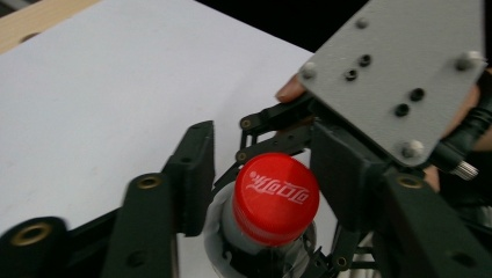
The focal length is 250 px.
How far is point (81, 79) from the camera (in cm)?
34.0
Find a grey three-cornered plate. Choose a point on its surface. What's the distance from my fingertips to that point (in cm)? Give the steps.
Where the fingertips would meet: pixel (267, 155), depth ≈ 11.4 cm
Grey three-cornered plate: pixel (400, 74), depth ≈ 9.5 cm
Ahead = object depth - fingertip depth = 9.5 - 11.4 = -1.9 cm
Right of the fingertips ≈ 4.9 cm
Down from the fingertips ≈ -3.2 cm
Straight-line distance = sqrt(ahead^2 + right^2 + down^2) = sqrt((-1.9)^2 + 4.9^2 + (-3.2)^2) = 6.2 cm
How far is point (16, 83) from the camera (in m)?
0.316
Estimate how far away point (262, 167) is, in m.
0.101
